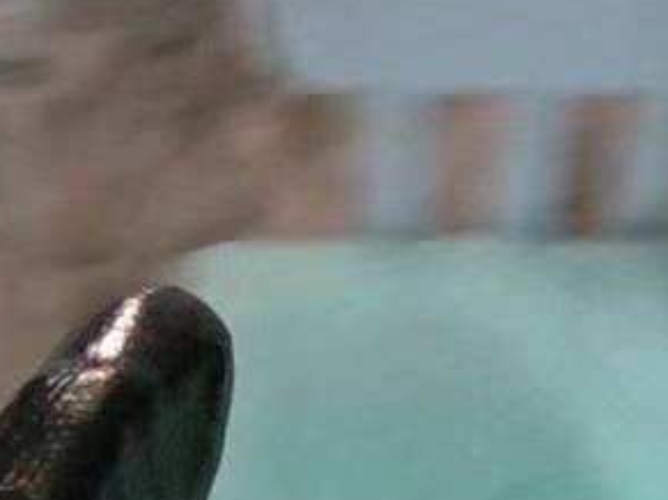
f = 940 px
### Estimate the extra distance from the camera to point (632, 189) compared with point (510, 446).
4.7 inches

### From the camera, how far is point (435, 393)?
19.6 inches

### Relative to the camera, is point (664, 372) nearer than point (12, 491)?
No

